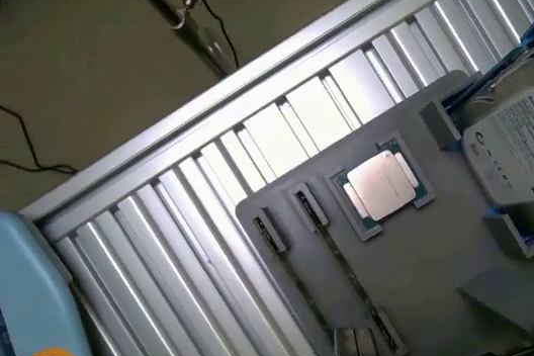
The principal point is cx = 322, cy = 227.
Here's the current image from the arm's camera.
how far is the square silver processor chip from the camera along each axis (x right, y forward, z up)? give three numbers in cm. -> (4.4, 29.1, 3.1)
